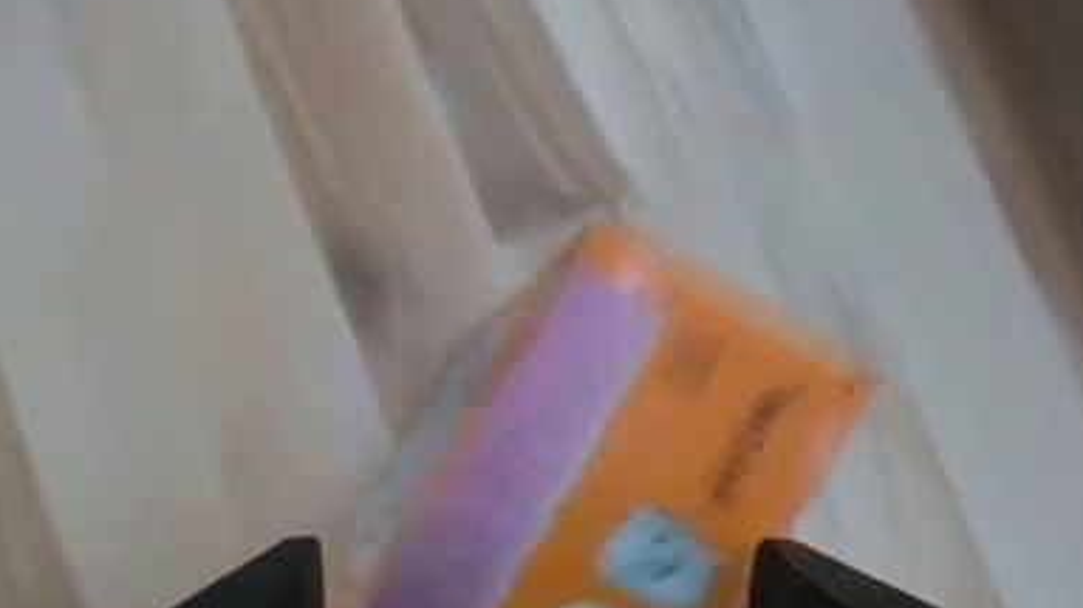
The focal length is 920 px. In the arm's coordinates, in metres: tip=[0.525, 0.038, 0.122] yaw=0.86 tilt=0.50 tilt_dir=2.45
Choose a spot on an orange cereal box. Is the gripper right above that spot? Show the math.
Orange cereal box: pixel (646, 434)
Going straight down, the gripper lands at: (538, 580)
Gap right in the picture ~ 0.013 m
Gap up in the picture ~ 0.018 m
Picture right, in the arm's axes = (cos(yaw), sin(yaw)) = (cos(0.86), sin(0.86)) = (0.652, 0.758)
Picture up, in the arm's axes = (-sin(yaw), cos(yaw)) = (-0.758, 0.652)
Move = gap right * picture right + gap up * picture up = 0.013 * (0.652, 0.758) + 0.018 * (-0.758, 0.652) = (-0.005, 0.022) m
New position = tip + move = (0.525, 0.038) + (-0.005, 0.022) = (0.520, 0.060) m
Distance to move = sqrt((-0.005)**2 + 0.022**2) = 0.023 m
Lined up (within 0.02 m)? 0.023 >= 0.02, so no
